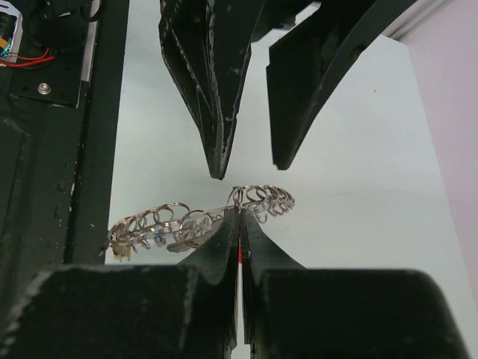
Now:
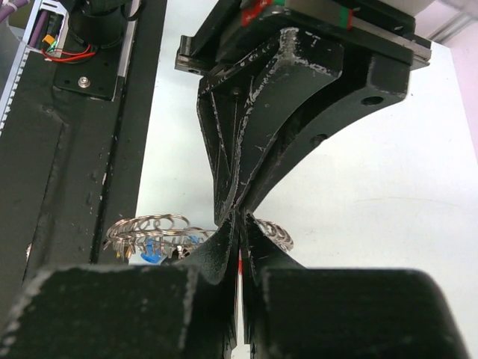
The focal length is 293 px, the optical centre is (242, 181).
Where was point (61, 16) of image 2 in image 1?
[14, 18]
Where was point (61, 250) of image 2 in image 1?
[30, 267]
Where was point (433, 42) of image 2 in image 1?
[391, 39]
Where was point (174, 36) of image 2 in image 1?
[139, 37]
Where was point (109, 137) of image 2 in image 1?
[75, 145]
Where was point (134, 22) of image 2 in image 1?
[95, 23]
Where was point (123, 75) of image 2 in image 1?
[87, 79]
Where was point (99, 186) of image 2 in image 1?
[68, 197]
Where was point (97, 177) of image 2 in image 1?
[65, 188]
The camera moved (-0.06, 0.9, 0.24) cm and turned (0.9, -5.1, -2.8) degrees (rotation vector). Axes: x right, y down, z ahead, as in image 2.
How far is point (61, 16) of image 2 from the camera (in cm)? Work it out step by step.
Match in image 1: (14, 18)
Lens distortion: small
Corrected for the turn = (14, 18) rotated by (-0.9, 5.1, 2.8) degrees = (62, 24)
Parallax in y = 24 − 16 = 8 px, too small to triangulate
Depth ≈ 39.8 cm
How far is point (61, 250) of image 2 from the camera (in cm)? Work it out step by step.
Match in image 1: (30, 267)
Lens distortion: small
Corrected for the turn = (30, 267) rotated by (-0.9, 5.1, 2.8) degrees = (63, 258)
Parallax in y = 258 − 250 = 8 px, too small to triangulate
Depth ≈ 32.1 cm
